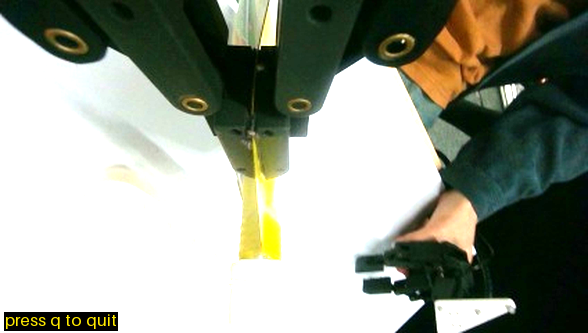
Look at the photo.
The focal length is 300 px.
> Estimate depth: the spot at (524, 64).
16.8 in
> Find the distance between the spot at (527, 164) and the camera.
15.8 in
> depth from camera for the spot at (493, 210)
16.1 in
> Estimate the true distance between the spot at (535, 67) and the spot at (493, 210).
8.5 in
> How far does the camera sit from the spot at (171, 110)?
10.3 in
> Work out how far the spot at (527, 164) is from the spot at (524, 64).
5.8 in
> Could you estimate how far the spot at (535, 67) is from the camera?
16.9 in
